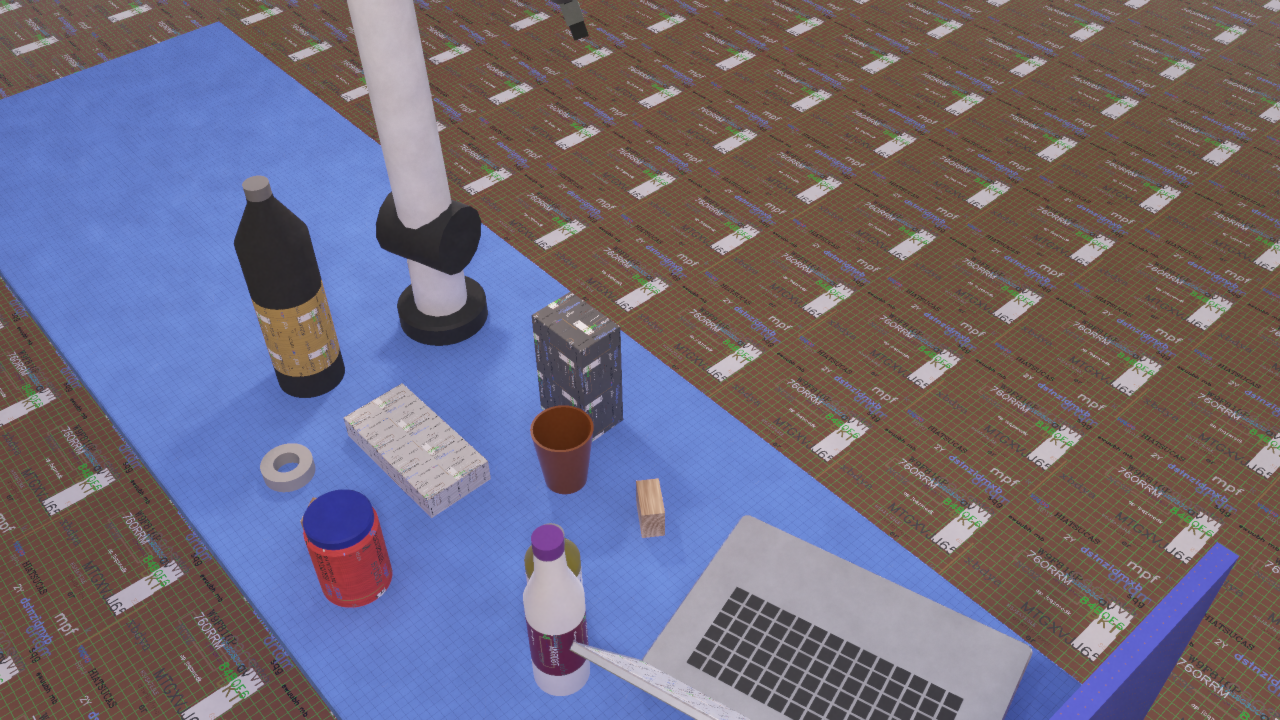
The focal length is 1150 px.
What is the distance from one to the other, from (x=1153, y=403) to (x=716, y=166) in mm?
1290

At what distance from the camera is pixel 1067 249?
290.8 centimetres

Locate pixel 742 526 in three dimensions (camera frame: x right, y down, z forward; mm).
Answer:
(119, 193, 1341)

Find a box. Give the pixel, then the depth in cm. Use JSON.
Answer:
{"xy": [579, 360], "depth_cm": 134.9}

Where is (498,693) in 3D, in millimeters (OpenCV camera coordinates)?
(-147, 348, 1203)

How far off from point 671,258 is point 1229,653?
4.924 ft

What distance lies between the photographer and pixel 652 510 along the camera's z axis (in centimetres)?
132.0

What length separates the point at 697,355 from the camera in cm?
264.7

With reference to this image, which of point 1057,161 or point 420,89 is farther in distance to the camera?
point 1057,161

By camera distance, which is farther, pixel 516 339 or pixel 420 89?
pixel 516 339

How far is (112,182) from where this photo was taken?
73.55 inches

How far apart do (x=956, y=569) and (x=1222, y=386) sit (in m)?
0.838

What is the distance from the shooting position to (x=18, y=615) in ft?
7.097

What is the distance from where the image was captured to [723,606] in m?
1.262

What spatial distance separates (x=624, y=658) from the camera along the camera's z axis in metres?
1.116

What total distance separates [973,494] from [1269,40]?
224.8cm

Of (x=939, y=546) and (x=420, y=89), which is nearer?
(x=420, y=89)

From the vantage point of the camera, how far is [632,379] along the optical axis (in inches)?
60.34
